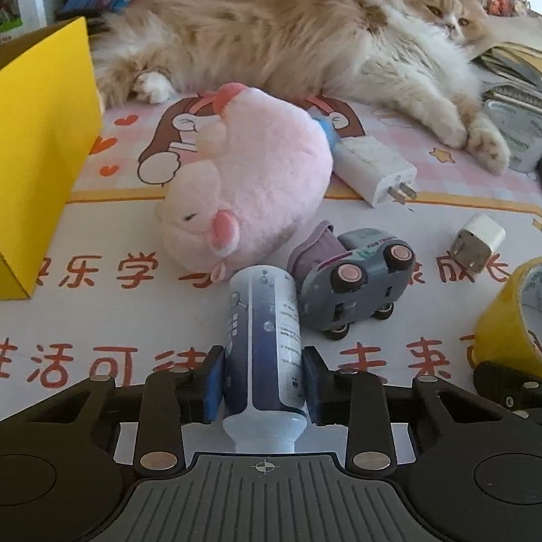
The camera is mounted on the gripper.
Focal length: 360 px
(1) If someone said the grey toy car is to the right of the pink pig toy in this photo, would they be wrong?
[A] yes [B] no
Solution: [B] no
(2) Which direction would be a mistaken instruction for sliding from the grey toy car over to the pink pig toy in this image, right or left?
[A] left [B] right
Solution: [B] right
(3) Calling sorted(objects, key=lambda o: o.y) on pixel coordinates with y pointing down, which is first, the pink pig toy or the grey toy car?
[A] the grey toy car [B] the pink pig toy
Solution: [B] the pink pig toy
